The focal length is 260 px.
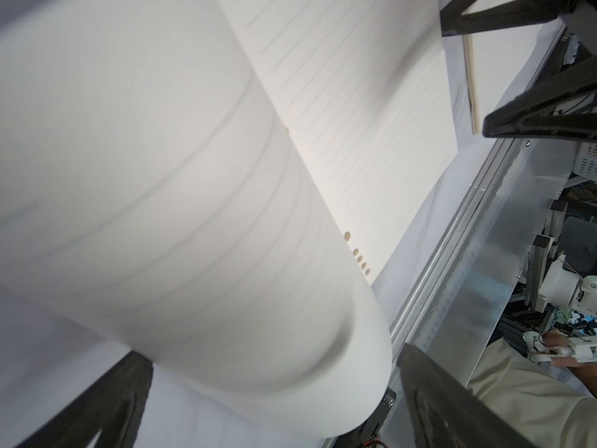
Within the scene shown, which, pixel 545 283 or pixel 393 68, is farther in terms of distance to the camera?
pixel 545 283

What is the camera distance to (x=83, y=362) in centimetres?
9.4

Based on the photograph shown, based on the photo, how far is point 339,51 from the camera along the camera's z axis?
0.128 metres

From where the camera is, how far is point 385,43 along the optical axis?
15.0 centimetres

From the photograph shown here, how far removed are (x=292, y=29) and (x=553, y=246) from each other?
43.04 inches

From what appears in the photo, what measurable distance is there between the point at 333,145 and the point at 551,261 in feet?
3.653

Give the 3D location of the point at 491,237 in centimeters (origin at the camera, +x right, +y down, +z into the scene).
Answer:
(30.4, 2.0, 43.5)

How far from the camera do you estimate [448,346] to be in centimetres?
45.5

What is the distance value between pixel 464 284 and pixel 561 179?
573 mm

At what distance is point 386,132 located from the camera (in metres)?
0.174

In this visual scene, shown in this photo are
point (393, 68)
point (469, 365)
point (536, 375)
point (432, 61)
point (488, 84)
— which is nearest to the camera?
point (393, 68)

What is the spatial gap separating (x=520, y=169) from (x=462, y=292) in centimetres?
20.5

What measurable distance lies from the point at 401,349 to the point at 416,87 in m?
0.266

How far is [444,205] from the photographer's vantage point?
282 mm

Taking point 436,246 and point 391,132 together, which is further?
point 436,246

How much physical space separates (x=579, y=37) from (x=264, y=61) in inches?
8.32

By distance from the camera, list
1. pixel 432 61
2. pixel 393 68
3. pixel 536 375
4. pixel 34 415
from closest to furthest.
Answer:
1. pixel 34 415
2. pixel 393 68
3. pixel 432 61
4. pixel 536 375

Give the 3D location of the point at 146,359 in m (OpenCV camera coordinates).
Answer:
(-0.055, 0.046, 0.089)

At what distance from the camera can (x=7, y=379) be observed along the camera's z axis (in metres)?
0.080

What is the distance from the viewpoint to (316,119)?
0.130 metres

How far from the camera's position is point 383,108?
165 mm

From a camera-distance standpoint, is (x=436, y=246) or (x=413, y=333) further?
(x=413, y=333)

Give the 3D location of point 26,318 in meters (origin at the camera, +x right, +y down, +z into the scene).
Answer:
(-0.091, 0.030, 0.078)
